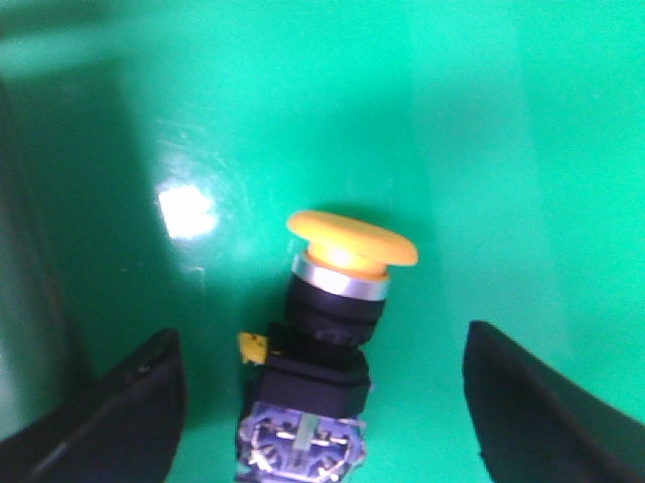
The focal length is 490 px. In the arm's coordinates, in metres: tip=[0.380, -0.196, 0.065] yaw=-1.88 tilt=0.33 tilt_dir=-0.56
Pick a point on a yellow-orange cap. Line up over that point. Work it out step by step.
Yellow-orange cap: at (359, 249)
Where the gripper would land: (331, 364)
Gap right in the image ~ 0.007 m
Gap up in the image ~ 0.027 m
Image right, in the arm's axes = (cos(yaw), sin(yaw)) = (cos(-1.88), sin(-1.88)) = (-0.304, -0.953)
Image up, in the arm's axes = (-sin(yaw), cos(yaw)) = (0.953, -0.304)
Move = gap right * image right + gap up * image up = 0.007 * (-0.304, -0.953) + 0.027 * (0.953, -0.304) = (0.024, -0.015) m
Goal = tip + move = (0.380, -0.196) + (0.024, -0.015) = (0.404, -0.211) m
Distance to move = sqrt(0.024**2 + (-0.015)**2) = 0.028 m
Lined up already (within 0.02 m)? 0.028 >= 0.02, so no
